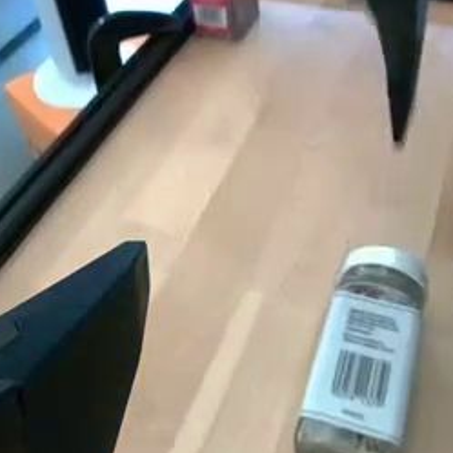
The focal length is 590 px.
[INFO] the white barcode label @ [355, 399] or the silvery-white lid @ [381, 255] in front: white barcode label
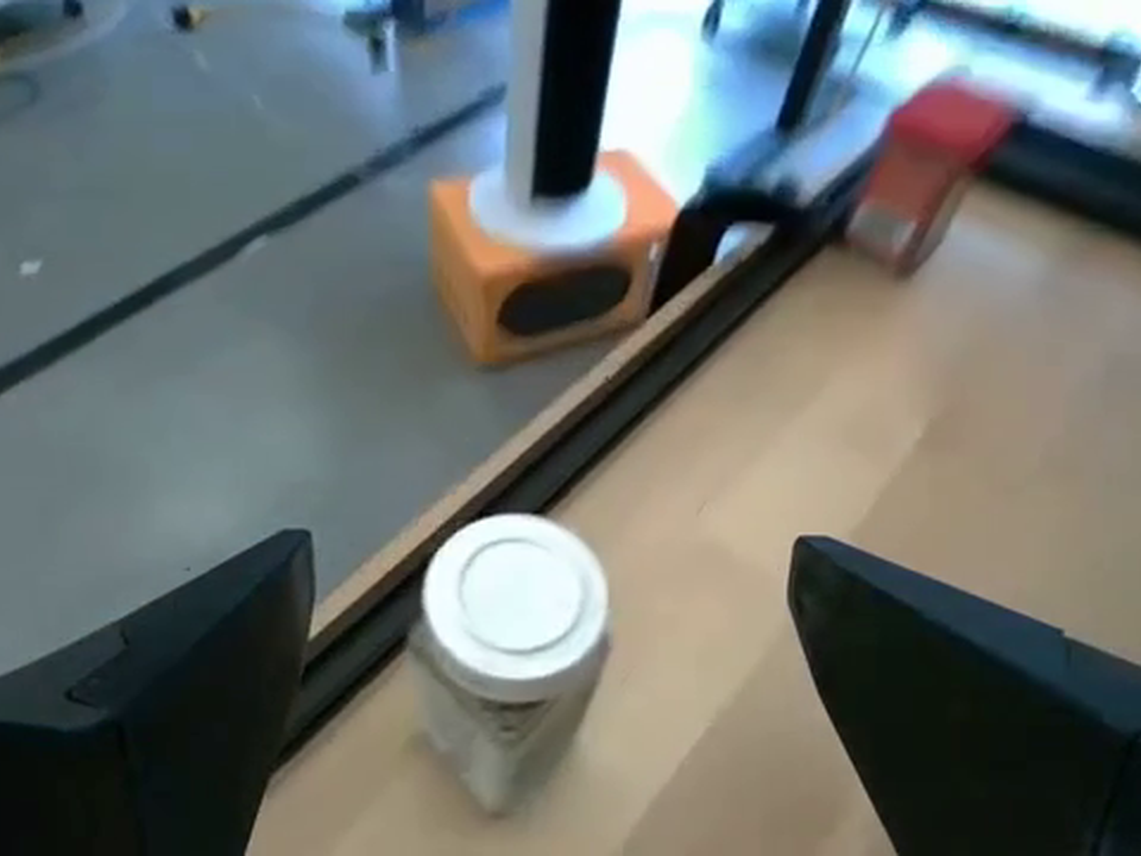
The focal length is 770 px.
[INFO] the white-lidded jar or the red-lidded spice container in front: white-lidded jar
